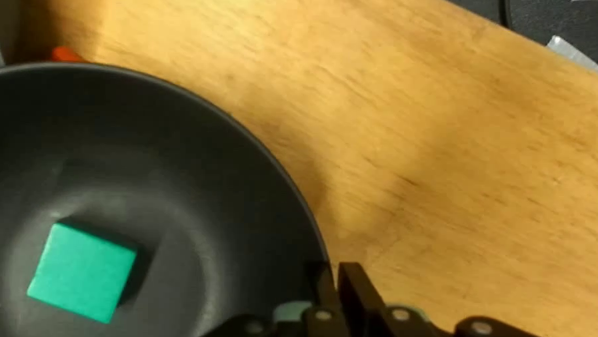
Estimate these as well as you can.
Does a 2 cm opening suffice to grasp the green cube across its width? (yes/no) no
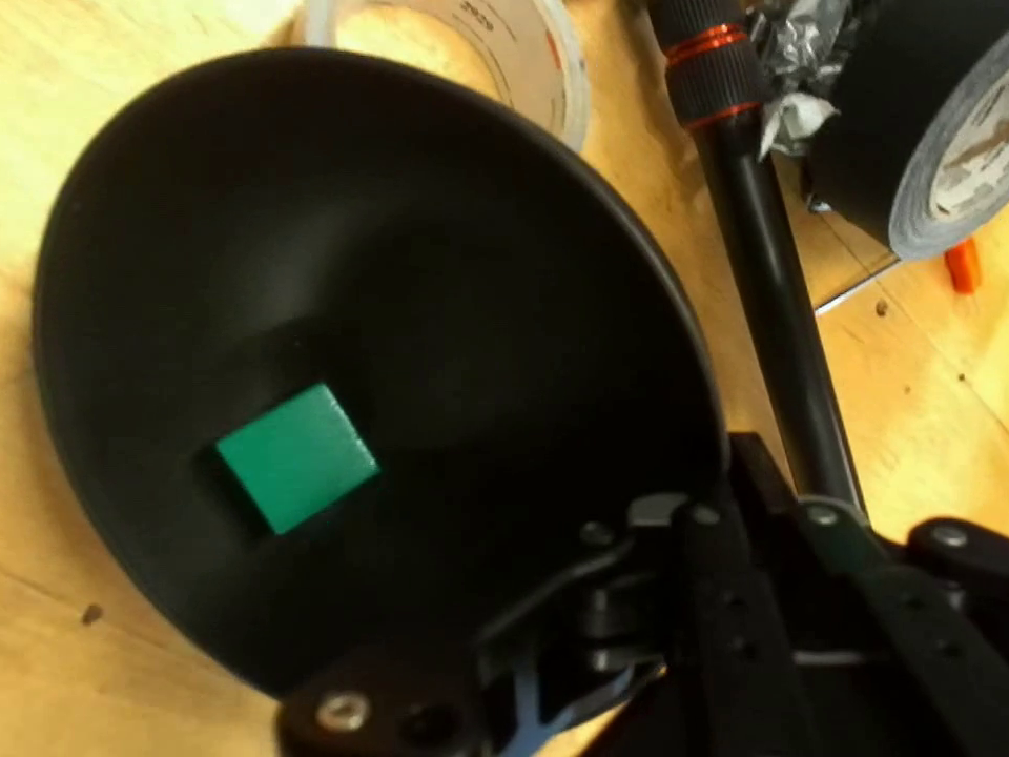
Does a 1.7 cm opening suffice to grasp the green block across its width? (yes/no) no
